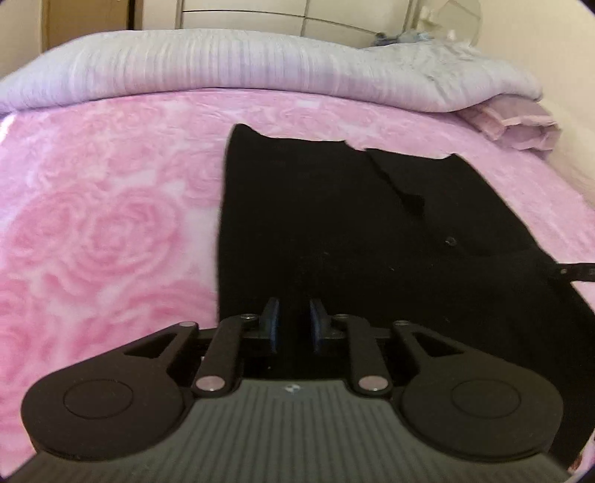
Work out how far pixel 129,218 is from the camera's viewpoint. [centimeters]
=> Around 22 cm
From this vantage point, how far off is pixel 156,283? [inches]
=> Around 7 in
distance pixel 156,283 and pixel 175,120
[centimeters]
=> Around 33 cm
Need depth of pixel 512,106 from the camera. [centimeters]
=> Around 63 cm
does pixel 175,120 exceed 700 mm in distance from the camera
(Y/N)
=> N
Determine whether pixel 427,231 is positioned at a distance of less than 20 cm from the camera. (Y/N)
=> N
